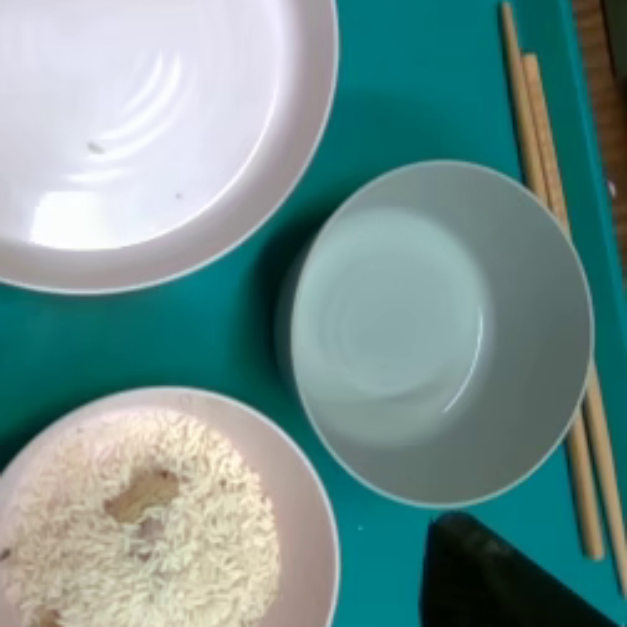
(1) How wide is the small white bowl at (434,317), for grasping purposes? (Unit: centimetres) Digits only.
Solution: 11.5
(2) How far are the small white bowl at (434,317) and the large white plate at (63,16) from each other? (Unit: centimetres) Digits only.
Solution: 18.5
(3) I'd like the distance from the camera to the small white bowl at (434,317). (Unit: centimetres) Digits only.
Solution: 32.7
